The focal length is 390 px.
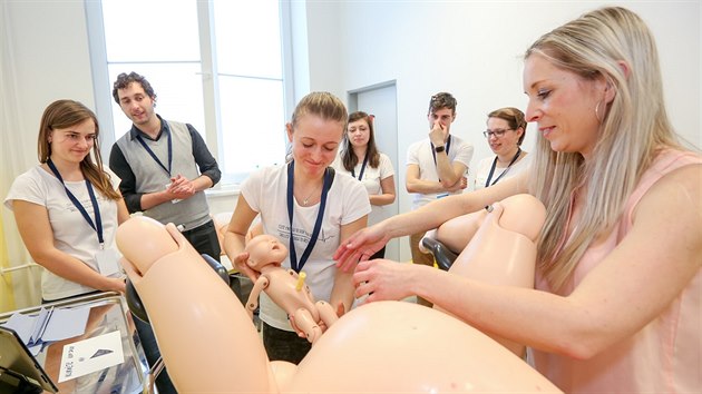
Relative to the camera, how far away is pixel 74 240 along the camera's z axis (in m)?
1.71

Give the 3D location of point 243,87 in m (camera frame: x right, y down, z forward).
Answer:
(-1.23, -1.26, 4.48)

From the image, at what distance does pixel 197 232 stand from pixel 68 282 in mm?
803

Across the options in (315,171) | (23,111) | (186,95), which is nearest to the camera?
(315,171)

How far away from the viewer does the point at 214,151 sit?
13.6 feet

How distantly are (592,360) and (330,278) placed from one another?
2.62 feet

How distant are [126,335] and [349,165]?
6.48 feet

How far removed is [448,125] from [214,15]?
117 inches

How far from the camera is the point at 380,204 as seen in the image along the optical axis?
2.94 meters

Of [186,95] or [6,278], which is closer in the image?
[6,278]

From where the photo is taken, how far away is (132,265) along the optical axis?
2.29 feet

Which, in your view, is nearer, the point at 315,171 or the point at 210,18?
the point at 315,171

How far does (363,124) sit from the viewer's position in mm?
2908

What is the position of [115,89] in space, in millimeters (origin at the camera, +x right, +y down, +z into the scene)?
(-1355, -618, 2242)

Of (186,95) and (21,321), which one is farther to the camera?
(186,95)

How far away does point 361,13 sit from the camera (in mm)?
4512

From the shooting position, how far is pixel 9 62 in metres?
2.90

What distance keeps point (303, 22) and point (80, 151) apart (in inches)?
134

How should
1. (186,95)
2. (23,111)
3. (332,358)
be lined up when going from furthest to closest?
(186,95) → (23,111) → (332,358)

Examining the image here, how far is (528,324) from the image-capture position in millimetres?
613

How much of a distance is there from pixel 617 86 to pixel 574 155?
0.23 metres

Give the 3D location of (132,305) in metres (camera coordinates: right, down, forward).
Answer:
(-0.41, 0.20, 0.72)

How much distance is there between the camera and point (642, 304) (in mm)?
596
